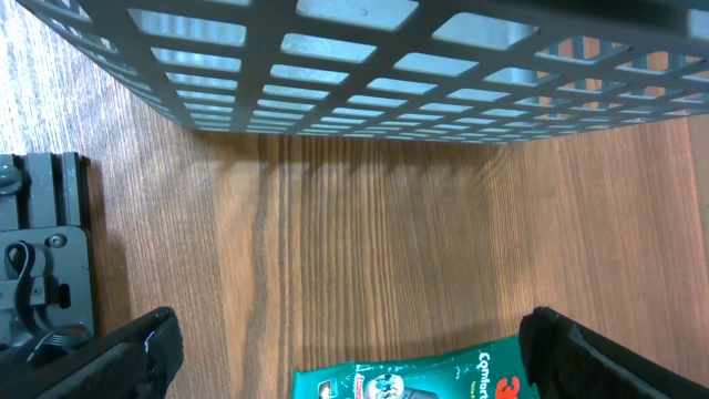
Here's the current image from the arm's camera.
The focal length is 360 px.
the green packet near <476, 372> approach-axis distance ahead of gripper: 16.5 cm
wrist cam up-down from the tool axis to the green packet near <476, 372>: down by 22.8 cm
required lateral move for the green packet near <476, 372>: right
